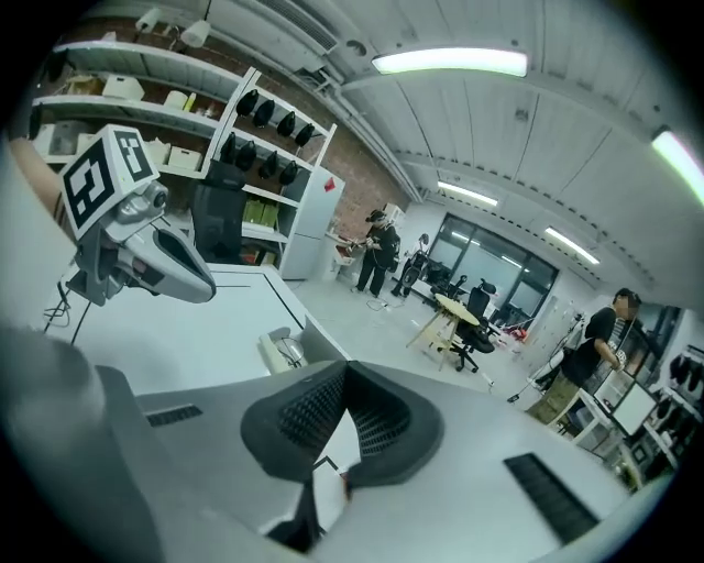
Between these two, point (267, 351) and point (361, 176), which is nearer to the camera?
point (267, 351)

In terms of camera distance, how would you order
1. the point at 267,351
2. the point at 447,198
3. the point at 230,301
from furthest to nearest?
the point at 447,198
the point at 230,301
the point at 267,351

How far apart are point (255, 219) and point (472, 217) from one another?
5.05 metres

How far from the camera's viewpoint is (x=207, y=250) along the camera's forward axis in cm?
90.0

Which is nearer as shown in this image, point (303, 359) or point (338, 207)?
point (303, 359)

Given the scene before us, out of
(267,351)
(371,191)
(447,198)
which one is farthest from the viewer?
(447,198)

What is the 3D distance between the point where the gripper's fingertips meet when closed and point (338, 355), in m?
0.15

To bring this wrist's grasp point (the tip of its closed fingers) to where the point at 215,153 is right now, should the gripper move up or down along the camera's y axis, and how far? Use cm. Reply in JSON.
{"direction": "up", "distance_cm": 105.1}

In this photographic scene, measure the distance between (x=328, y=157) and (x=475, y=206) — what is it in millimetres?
3924

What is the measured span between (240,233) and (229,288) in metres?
1.09

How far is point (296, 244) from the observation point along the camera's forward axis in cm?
202.8

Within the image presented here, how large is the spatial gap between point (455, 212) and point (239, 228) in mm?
5101

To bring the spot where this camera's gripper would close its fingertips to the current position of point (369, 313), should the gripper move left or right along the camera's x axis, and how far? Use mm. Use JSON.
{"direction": "right", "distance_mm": 277}

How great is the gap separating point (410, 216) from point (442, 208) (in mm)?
984

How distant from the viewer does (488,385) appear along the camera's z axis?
1.69m

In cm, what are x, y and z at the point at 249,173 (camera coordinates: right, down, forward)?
(-121.1, -127.8, 161.1)

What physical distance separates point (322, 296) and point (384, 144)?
277.3cm

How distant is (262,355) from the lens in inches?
9.61

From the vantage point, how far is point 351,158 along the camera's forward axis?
2604mm

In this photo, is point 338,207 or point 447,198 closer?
point 338,207

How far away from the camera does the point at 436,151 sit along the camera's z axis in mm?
2372

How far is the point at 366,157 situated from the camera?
9.271 feet

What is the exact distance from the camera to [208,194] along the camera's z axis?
80.3 cm

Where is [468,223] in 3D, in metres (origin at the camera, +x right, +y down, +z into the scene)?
(3.341, -1.593, 4.026)

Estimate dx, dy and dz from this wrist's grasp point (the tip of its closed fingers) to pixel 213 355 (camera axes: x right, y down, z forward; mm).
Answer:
(-200, 62, 91)

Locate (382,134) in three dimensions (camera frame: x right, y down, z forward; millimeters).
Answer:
(616, -2812, 2591)

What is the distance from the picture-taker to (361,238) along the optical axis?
391.2 cm
